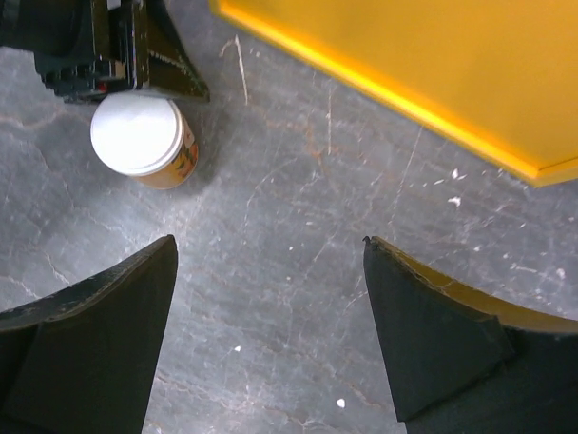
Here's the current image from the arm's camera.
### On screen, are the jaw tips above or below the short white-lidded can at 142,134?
In the shot, the jaw tips are below the short white-lidded can at 142,134.

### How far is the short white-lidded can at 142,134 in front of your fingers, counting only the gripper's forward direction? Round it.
It's 0.12 m.

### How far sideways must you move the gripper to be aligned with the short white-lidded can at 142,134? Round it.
Best guess: 0.09 m left.

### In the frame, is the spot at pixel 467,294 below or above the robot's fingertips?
In the frame, the spot at pixel 467,294 is below the robot's fingertips.

